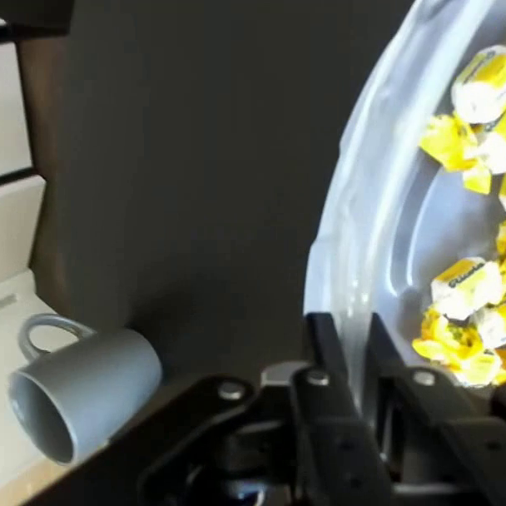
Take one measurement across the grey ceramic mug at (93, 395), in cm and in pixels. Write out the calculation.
Actual span ~ 11.6 cm
Edge pixels: (9, 379), (144, 406)
Apparent span = sqrt((144 - 9)**2 + (406 - 379)**2) = 138 px
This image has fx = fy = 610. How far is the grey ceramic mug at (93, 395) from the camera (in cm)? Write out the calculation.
Distance from the camera = focal length * actual span / apparent span = 610 * 11.6 / 138 = 51.3 cm
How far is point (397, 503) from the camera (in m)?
0.084
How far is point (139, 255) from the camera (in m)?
0.503
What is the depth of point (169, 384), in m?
0.558
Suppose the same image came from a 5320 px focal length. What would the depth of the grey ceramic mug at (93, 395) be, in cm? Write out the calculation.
Distance from the camera = focal length * actual span / apparent span = 5320 * 11.6 / 138 = 447.2 cm
